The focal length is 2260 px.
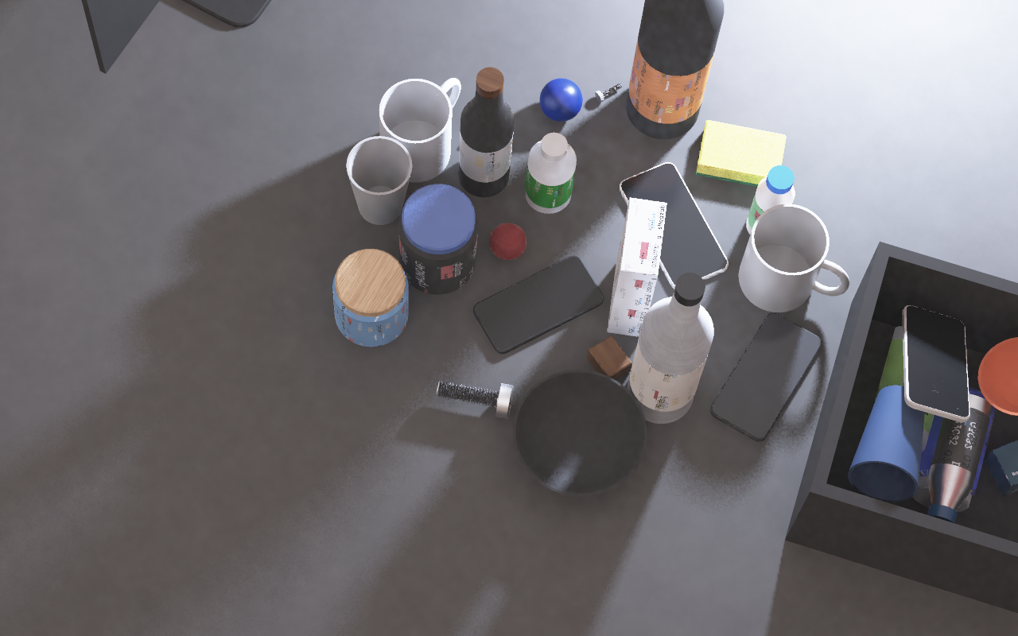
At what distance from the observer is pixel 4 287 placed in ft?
8.43

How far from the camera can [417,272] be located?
253.9 centimetres

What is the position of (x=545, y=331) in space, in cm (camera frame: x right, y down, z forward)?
(4.2, 1.6, 256.9)

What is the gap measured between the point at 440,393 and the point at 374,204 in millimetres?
228

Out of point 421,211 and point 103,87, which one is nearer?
point 421,211

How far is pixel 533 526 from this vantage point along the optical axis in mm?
2485

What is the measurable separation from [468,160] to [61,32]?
20.96 inches

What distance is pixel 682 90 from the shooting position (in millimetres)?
2566

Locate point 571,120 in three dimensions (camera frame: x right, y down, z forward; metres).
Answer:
(0.074, -0.234, 2.681)

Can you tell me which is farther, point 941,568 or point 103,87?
point 103,87

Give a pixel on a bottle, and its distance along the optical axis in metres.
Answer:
(957, 459), 2.405 metres

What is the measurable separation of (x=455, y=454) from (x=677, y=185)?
420mm

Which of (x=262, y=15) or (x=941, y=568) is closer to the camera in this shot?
(x=941, y=568)

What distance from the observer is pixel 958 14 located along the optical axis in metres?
2.76

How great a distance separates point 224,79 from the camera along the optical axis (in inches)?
105.64

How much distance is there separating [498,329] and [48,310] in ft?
1.68

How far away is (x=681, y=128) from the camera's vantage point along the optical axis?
2.66 meters

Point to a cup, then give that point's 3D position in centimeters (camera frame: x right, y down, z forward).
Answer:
[379, 178], at (-15.0, -16.2, 261.9)

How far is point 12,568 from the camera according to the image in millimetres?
2444
